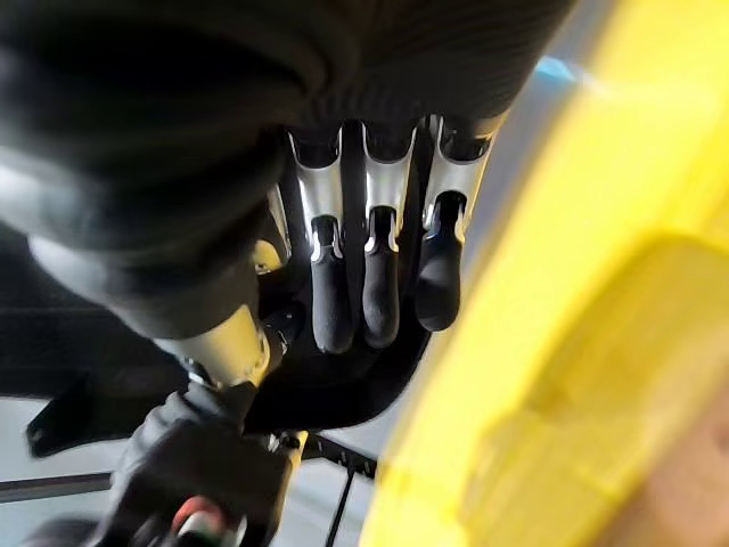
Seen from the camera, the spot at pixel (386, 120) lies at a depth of 7.1 centimeters.
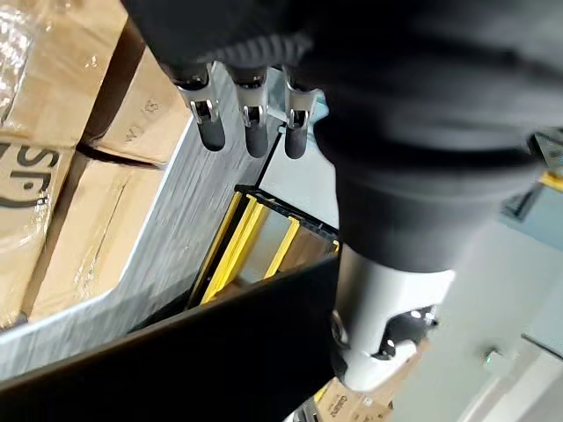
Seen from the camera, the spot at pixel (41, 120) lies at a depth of 27.2 centimeters.
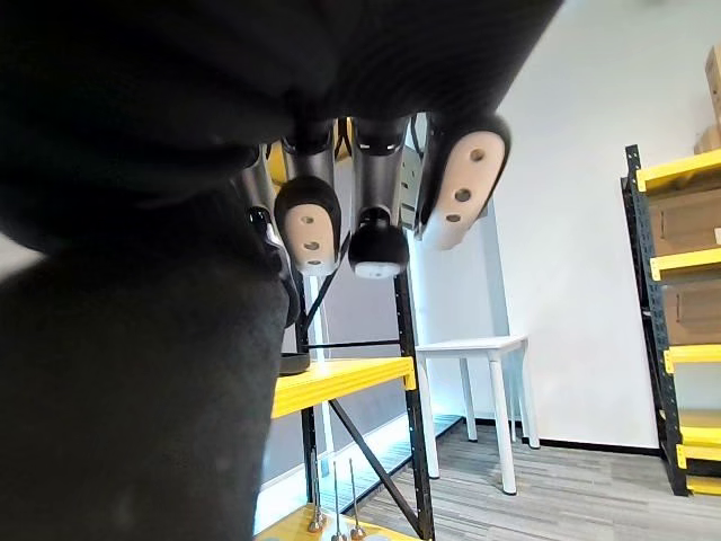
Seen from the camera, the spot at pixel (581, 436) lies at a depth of 172.6 centimeters.
